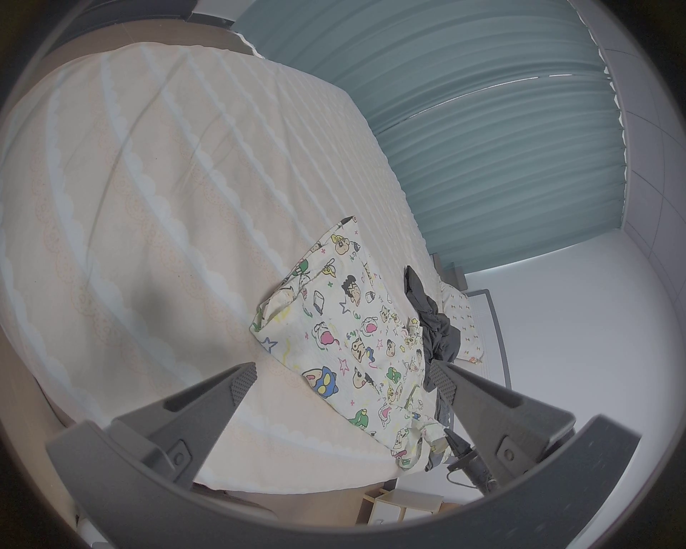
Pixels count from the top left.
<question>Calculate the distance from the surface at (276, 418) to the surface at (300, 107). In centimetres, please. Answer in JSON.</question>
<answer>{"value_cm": 61.3}</answer>
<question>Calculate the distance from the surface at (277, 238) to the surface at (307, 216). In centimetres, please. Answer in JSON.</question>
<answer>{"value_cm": 8.1}</answer>
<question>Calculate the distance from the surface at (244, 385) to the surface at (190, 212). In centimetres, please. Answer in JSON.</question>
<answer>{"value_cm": 16.1}</answer>
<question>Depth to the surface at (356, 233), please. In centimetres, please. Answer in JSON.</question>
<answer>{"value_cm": 37.7}</answer>
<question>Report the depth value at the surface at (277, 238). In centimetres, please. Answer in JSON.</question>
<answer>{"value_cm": 22.9}</answer>
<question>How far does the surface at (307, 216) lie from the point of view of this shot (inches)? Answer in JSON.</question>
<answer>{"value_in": 11.4}</answer>
